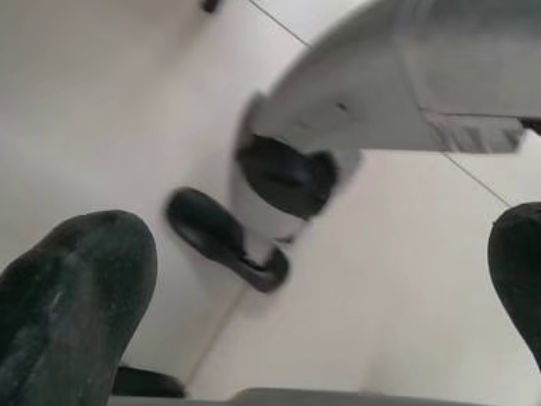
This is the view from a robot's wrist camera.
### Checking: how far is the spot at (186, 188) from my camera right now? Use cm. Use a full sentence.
Relative to the camera, the spot at (186, 188) sits at a depth of 73.0 cm.

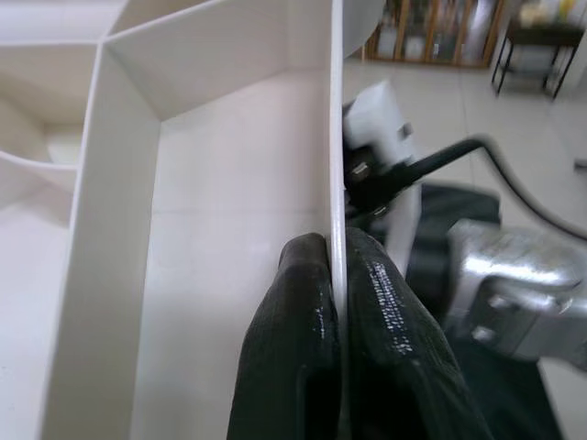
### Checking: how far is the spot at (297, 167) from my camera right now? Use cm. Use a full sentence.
Relative to the camera, the spot at (297, 167) sits at a depth of 13.8 cm.

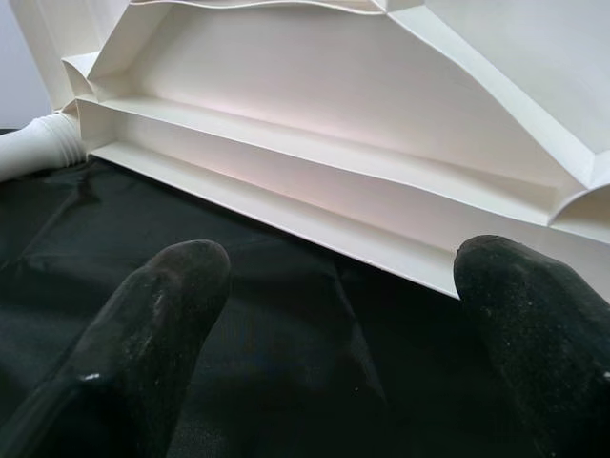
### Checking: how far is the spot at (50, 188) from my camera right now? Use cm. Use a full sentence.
Relative to the camera, the spot at (50, 188) sits at a depth of 33.4 cm.

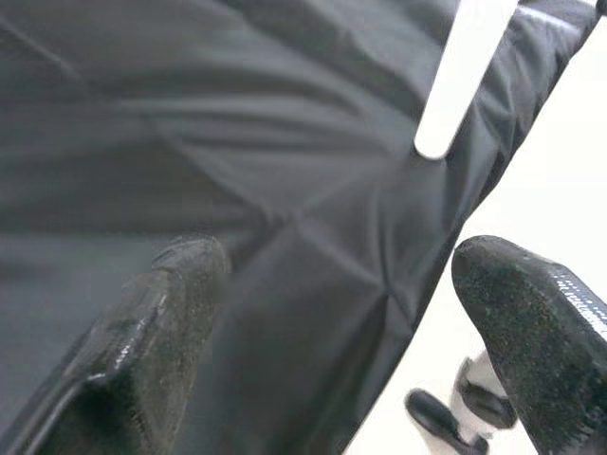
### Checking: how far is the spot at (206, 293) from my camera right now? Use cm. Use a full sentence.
Relative to the camera, the spot at (206, 293) sits at a depth of 8.7 cm.

